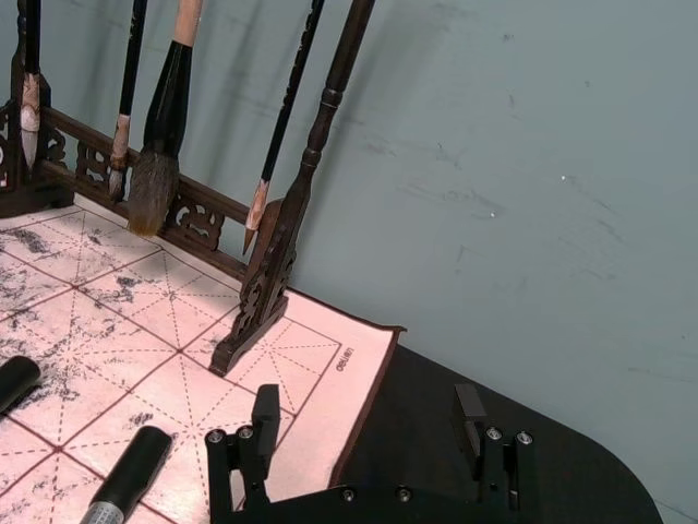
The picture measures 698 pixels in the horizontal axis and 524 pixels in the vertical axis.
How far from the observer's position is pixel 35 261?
0.342 meters

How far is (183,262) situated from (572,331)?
36.6 centimetres

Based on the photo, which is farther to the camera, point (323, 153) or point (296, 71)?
point (323, 153)

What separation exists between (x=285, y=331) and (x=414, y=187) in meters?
0.172

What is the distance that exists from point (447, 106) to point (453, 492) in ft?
0.960

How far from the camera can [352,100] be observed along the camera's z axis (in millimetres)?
373

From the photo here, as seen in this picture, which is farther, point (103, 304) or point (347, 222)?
point (347, 222)

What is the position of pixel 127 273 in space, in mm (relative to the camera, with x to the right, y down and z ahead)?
(-189, 10, 368)

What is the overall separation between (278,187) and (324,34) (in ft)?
0.464

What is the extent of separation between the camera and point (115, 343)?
11.73 inches

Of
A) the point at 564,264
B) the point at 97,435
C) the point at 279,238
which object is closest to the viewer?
the point at 97,435

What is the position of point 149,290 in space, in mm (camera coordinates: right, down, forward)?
(-165, 24, 360)

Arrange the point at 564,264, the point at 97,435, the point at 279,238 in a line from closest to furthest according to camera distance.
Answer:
the point at 97,435 < the point at 279,238 < the point at 564,264

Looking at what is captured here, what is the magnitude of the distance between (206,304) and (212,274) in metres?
0.048

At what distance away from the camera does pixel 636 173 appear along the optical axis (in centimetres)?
33.3

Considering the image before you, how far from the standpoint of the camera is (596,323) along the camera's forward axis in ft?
1.244

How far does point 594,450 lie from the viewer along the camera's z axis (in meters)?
0.380

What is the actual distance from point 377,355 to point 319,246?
0.395 ft

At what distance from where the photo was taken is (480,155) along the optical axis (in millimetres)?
360

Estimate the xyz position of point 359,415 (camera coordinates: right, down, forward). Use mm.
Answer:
(10, 113, 315)

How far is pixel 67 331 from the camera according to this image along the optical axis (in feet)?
0.958

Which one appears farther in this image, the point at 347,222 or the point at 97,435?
the point at 347,222

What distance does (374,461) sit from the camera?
28.6 cm
